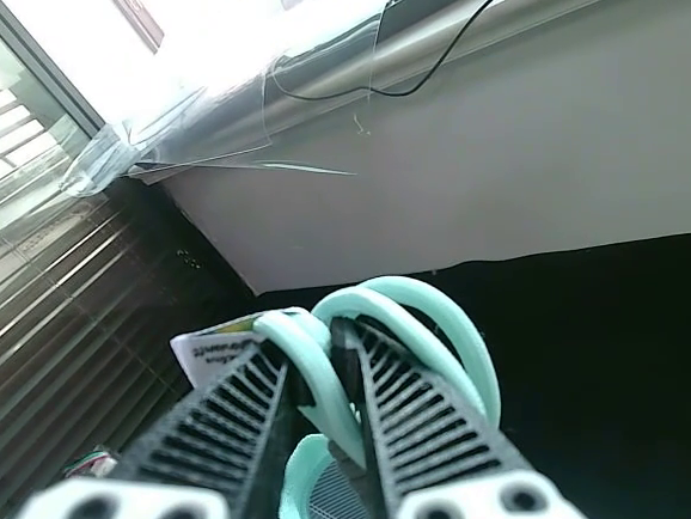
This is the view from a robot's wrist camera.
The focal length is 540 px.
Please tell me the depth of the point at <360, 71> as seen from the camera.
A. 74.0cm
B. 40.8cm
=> B.
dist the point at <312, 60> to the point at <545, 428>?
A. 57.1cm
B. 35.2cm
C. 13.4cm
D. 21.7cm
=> B.
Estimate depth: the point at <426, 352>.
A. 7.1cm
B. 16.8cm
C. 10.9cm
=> C.
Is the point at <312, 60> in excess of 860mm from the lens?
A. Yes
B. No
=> B.
